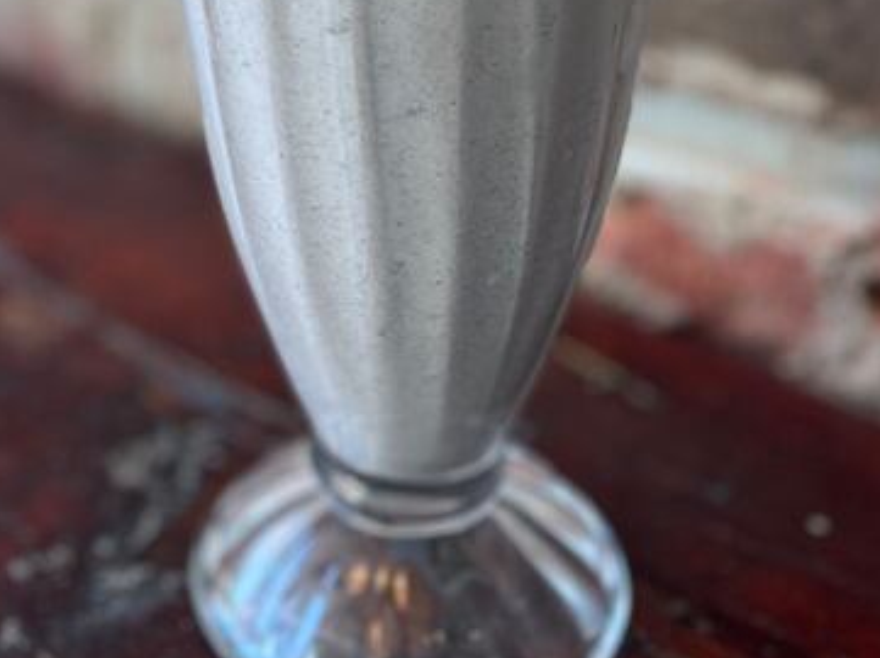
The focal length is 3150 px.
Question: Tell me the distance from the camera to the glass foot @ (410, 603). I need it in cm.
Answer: I'd say 59.6 centimetres.

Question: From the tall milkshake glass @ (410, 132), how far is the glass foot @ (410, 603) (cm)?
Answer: I'd say 10.3 centimetres.

